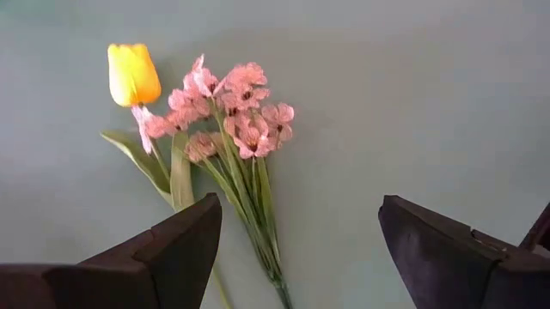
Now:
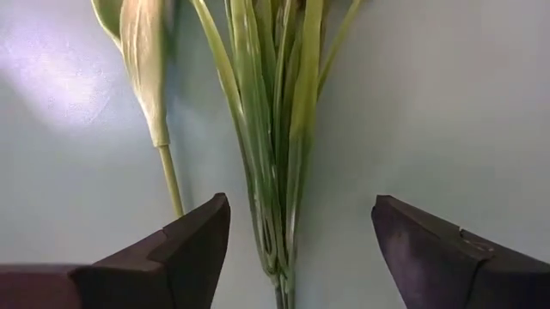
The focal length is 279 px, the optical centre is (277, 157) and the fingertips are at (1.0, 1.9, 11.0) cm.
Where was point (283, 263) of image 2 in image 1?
[279, 274]
